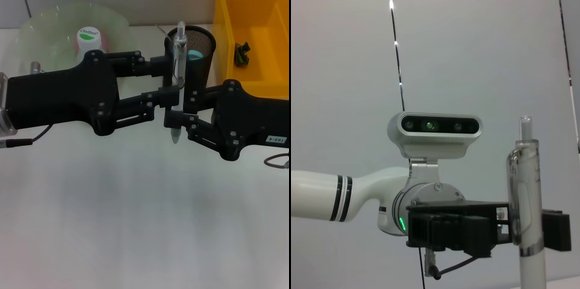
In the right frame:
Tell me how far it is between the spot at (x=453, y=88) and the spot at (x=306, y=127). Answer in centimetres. I get 33.7cm.
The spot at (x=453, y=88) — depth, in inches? About 33.3in.
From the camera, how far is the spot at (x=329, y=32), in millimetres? Maybe 815mm.
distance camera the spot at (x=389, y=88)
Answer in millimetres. I'd estimate 829mm.
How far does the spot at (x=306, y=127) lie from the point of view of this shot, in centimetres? I'd estimate 79.6cm.
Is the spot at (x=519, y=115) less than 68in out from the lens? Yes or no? Yes
